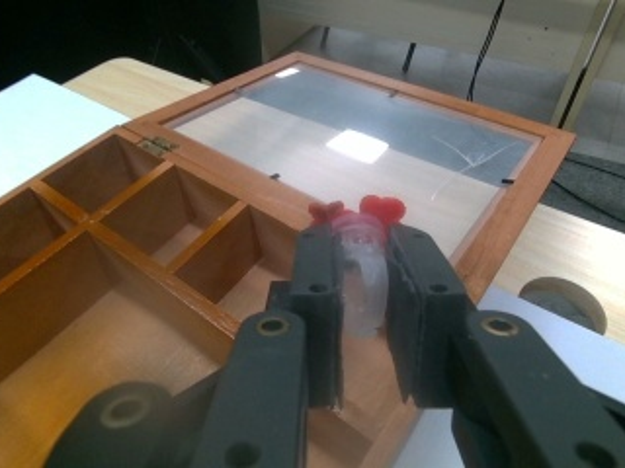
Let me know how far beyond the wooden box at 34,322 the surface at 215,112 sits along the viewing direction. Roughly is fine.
9 centimetres
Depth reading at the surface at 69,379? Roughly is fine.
23 centimetres
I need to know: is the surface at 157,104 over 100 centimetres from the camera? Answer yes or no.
no
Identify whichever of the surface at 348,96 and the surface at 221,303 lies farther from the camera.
the surface at 348,96
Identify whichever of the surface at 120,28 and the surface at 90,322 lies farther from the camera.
the surface at 120,28
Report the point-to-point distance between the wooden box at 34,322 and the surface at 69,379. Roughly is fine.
4 centimetres
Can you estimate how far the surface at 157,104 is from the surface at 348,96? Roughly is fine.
21 centimetres
